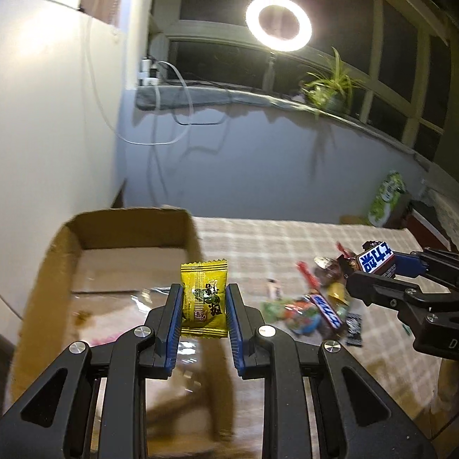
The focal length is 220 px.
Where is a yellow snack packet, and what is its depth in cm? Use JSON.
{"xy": [203, 298], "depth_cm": 11.5}
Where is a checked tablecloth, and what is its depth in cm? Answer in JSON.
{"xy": [279, 240], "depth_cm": 34.1}
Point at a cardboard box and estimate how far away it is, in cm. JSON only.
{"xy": [43, 282], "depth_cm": 17.6}
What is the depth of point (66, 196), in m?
0.33
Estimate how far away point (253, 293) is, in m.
0.26
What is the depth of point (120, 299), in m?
0.23
